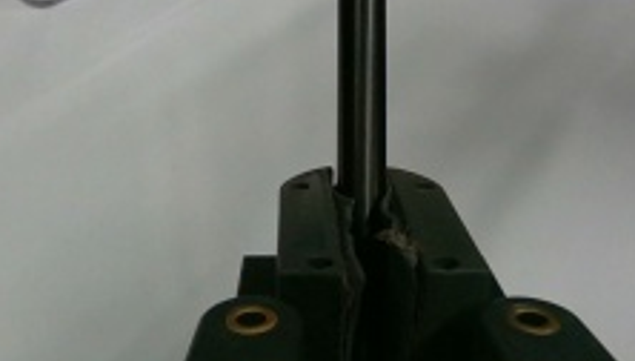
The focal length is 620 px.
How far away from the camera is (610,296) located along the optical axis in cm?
22.5

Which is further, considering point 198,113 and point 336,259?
point 198,113

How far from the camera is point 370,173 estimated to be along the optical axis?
3.91 inches

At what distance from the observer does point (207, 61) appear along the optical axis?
0.265 metres

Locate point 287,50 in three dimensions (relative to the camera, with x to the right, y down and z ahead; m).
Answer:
(-0.014, -0.058, 0.280)

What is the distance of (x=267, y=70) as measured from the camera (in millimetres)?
269

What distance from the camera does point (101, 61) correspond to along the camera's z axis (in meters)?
0.252

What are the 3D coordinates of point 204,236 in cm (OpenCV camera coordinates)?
(-3.8, 1.9, 20.8)

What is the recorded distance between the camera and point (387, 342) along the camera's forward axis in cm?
8.6

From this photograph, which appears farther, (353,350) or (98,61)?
(98,61)

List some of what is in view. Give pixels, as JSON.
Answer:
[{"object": "handle", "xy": [358, 32]}]

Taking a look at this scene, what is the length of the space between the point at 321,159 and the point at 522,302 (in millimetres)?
169

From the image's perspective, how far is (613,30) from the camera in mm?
342

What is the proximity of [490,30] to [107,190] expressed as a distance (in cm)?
20.9

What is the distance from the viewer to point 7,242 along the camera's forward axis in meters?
0.192

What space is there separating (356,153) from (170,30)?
0.199 meters

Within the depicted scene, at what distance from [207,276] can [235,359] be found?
5.34 inches

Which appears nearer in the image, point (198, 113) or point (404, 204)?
point (404, 204)
